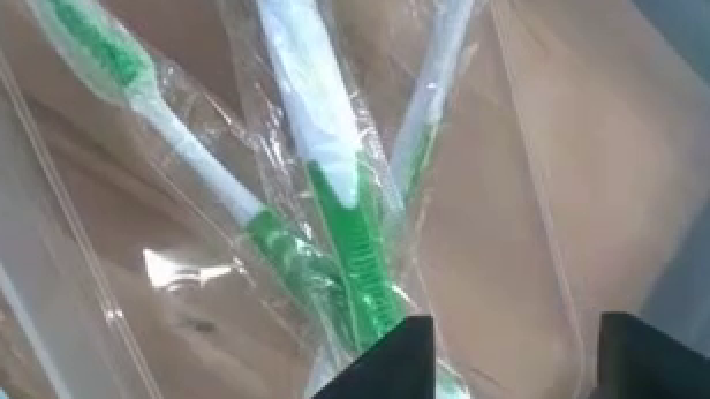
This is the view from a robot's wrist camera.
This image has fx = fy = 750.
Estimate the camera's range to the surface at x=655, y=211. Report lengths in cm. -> About 22.4 cm
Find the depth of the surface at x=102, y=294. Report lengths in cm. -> About 17.9 cm
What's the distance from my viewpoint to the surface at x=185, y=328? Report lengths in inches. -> About 7.3 in
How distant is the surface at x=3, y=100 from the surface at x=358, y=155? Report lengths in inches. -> About 2.9 in
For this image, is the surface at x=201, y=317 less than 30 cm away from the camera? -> Yes
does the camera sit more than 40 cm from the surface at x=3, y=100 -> No
